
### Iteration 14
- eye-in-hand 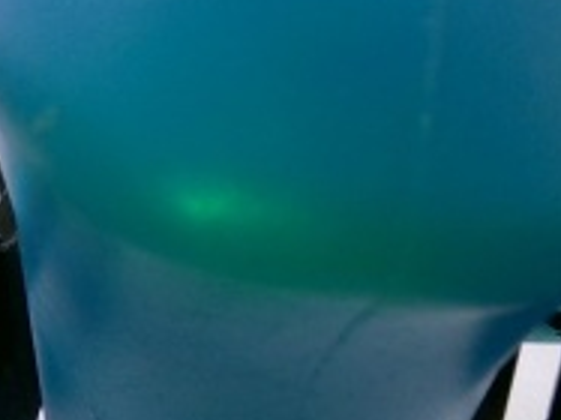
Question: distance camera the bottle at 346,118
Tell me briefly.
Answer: It's about 4.5 cm away.

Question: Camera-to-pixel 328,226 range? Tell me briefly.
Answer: Estimated at 4.8 cm.

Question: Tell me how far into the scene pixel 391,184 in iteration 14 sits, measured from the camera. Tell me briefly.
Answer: The depth is 4.7 cm.

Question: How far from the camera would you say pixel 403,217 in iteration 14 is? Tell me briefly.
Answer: 4.8 cm, roughly.


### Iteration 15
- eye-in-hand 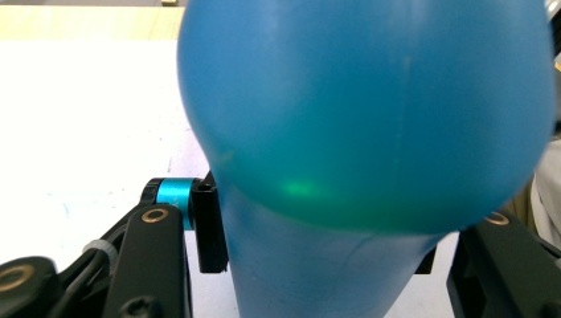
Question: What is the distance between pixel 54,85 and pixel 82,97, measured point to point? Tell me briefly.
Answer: I get 3.4 cm.

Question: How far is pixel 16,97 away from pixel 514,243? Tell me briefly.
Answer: Somewhere around 35.3 cm.

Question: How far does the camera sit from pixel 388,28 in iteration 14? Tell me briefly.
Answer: Roughly 4.4 cm.

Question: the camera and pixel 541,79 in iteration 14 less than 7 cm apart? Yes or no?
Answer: Yes


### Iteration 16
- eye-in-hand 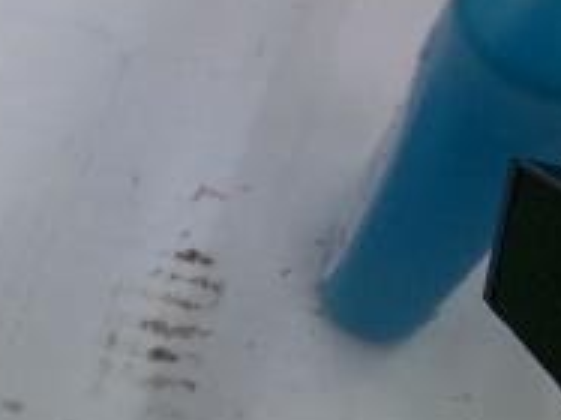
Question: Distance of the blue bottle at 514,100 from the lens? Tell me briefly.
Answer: Close to 15.8 cm.


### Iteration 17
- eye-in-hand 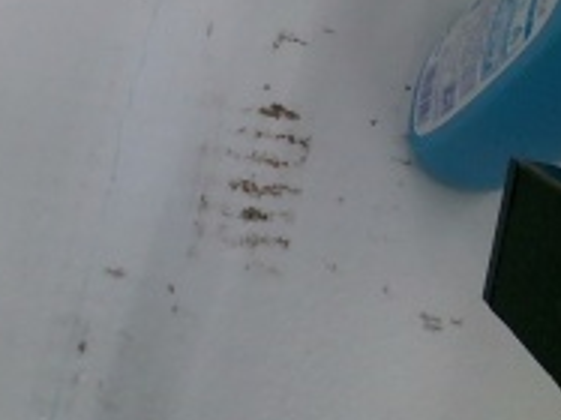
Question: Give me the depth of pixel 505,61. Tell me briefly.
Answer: 20.5 cm or so.

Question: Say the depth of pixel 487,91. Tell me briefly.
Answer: Close to 21.5 cm.

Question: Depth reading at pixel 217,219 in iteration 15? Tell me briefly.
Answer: About 8.8 cm from the camera.

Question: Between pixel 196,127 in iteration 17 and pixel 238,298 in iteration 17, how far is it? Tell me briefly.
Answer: Just about 7.2 cm.

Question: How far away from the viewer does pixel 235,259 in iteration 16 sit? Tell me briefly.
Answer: It's roughly 28.5 cm from the lens.

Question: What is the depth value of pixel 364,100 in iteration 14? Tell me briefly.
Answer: 4.5 cm.

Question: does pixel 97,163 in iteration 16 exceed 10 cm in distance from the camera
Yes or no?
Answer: Yes

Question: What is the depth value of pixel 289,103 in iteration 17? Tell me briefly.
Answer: I'd estimate 27.8 cm.

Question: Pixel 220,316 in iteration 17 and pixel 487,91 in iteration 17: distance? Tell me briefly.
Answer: The distance is about 12.5 cm.

